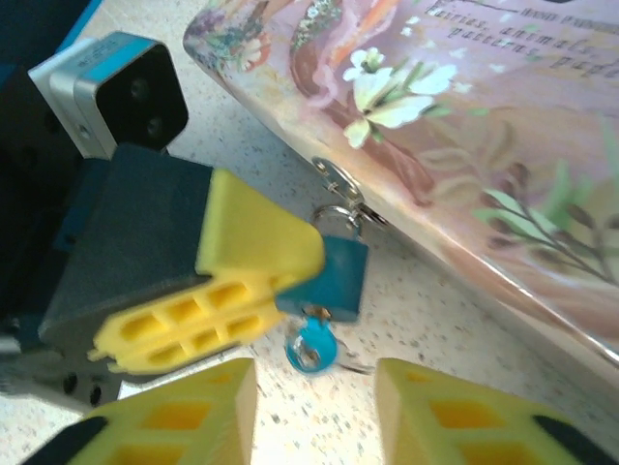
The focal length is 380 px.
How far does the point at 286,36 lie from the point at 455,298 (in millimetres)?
122

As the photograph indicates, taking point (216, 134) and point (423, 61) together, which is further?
point (216, 134)

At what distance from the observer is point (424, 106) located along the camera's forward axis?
9.7 centimetres

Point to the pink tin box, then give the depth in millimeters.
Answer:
(484, 145), 85 millimeters

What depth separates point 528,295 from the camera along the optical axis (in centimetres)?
7.0

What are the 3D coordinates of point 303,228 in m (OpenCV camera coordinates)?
(-0.002, -0.002, 0.114)

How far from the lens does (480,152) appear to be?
85 mm

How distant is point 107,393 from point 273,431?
2.96 inches

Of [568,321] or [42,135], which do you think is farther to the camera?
[42,135]

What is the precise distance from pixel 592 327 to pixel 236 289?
0.079 metres

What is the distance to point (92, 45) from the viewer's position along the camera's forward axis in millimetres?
149

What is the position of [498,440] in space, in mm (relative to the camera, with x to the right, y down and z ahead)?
(29, 32, 58)

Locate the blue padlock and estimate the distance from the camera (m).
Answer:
(340,276), 0.113 m

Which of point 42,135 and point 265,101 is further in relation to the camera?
point 265,101

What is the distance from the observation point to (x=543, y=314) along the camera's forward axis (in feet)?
0.225

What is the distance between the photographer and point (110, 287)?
0.085 meters

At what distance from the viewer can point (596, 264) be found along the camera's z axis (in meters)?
0.066

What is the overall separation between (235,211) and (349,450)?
0.376 ft

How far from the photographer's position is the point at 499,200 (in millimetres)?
79

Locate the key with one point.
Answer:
(311, 346)
